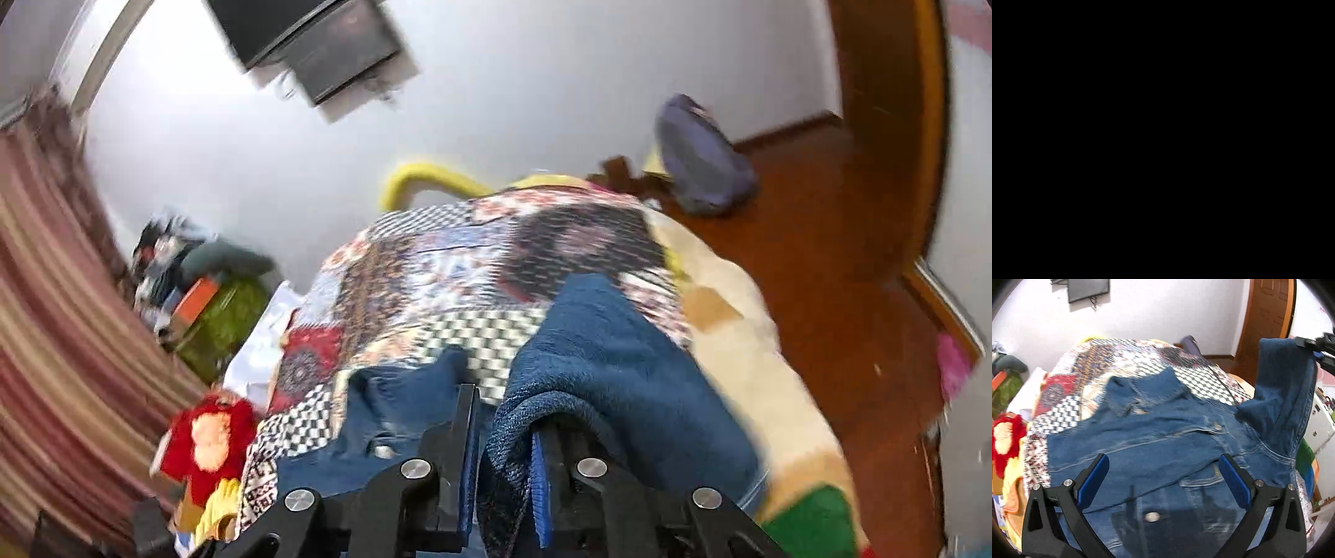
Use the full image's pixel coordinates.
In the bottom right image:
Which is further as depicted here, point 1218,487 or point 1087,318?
point 1087,318

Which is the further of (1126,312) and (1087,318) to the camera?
(1126,312)

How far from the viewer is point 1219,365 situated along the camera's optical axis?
1.76 m

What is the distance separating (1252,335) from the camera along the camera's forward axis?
1.35m

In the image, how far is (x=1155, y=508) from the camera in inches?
6.58

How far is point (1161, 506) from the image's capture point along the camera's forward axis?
0.17 m

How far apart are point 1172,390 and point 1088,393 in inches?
9.52

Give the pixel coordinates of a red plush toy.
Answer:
(1007, 438)

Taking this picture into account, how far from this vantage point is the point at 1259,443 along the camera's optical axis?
0.765 ft

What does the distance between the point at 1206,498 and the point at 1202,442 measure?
0.11 m

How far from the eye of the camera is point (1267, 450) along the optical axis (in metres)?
0.21

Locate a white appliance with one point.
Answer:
(1320,425)

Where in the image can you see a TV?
[1088,289]

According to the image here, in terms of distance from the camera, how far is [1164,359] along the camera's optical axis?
45.7 centimetres

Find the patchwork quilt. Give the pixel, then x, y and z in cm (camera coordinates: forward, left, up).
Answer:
(1142, 360), at (42.7, 7.7, 19.7)

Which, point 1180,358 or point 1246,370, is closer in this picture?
point 1180,358

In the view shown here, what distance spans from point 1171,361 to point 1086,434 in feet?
1.26

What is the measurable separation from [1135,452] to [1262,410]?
267 millimetres

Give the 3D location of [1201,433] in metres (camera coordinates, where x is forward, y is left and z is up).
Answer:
(0.253, -0.075, -0.033)

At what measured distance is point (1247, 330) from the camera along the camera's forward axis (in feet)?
4.61

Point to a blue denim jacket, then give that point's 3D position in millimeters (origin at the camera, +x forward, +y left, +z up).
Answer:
(1155, 433), at (252, 17, -32)

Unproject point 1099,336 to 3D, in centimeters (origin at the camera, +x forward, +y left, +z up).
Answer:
(106.3, 66.6, 83.2)
